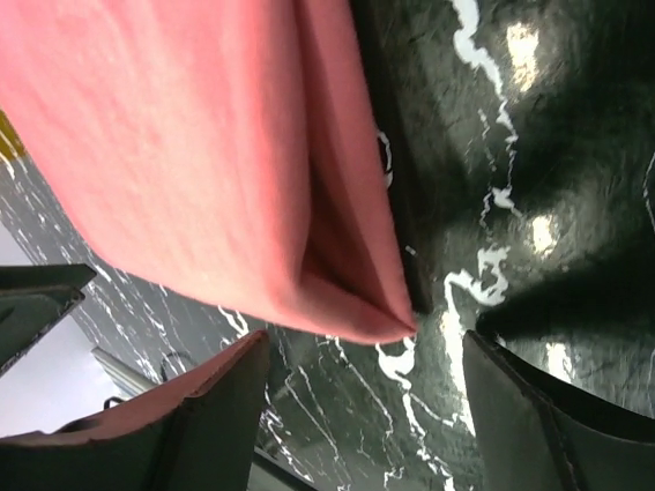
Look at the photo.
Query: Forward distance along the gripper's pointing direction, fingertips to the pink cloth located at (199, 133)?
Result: about 5.3 centimetres
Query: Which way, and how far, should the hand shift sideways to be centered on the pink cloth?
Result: 5.5 centimetres to the left
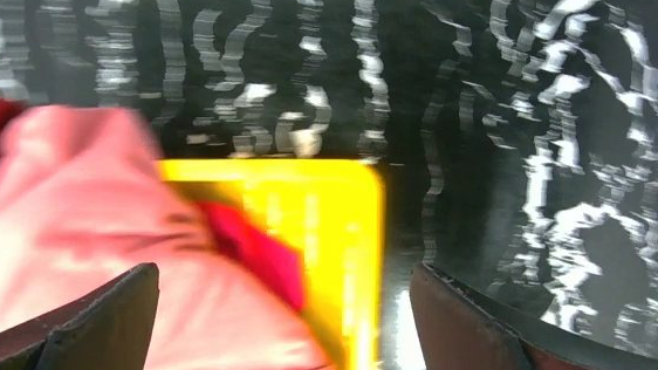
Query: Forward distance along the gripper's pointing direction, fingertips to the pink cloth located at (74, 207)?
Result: about 8.2 centimetres
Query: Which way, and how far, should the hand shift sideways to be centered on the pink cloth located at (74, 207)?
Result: 11.4 centimetres to the left
